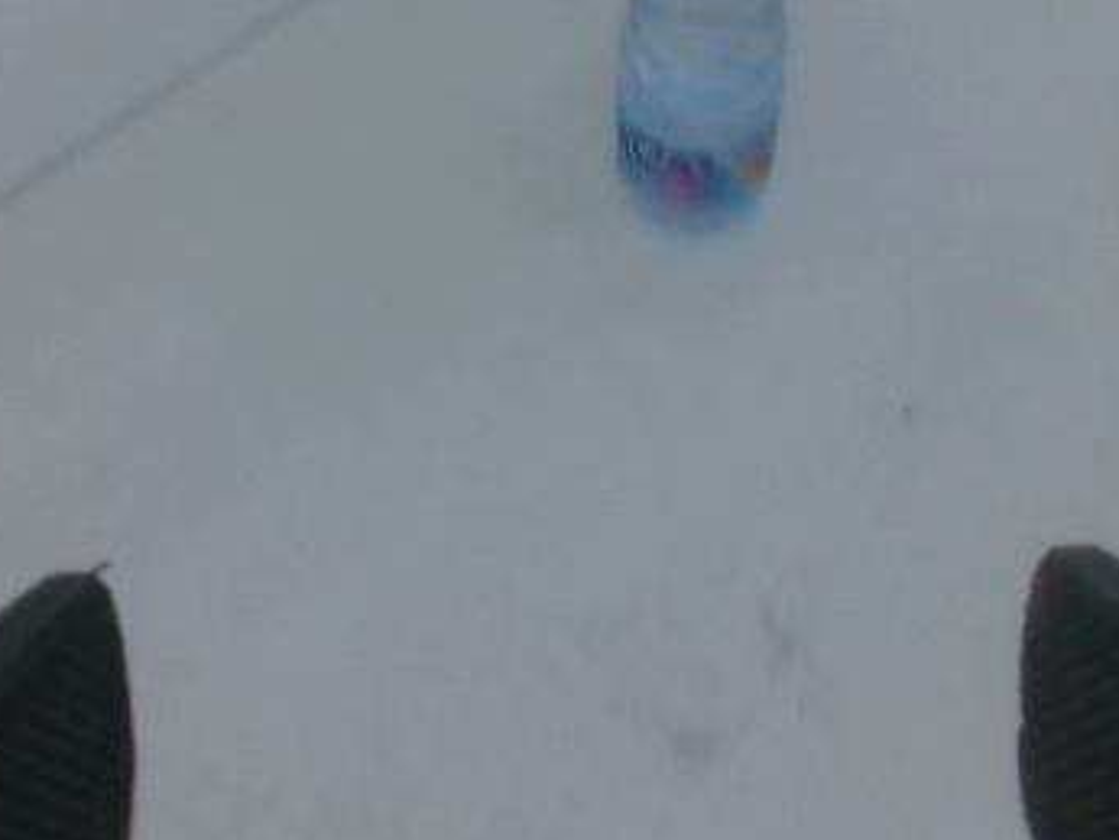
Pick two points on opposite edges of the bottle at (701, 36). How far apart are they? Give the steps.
Real span ≈ 6.1 cm
Edge pixels: (625, 31), (787, 42)
Span in pixels = √((787 - 625)² + (42 - 31)²) = 162 px
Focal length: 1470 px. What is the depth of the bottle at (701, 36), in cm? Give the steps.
Depth = focal length × real span / span in pixels = 1470 × 6.1 / 162 = 55.4 cm
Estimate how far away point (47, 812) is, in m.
0.102
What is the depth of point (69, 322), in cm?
64.1
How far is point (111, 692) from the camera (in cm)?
11.5
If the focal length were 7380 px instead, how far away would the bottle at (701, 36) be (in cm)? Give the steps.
Depth = focal length × real span / span in pixels = 7380 × 6.1 / 162 = 277.9 cm
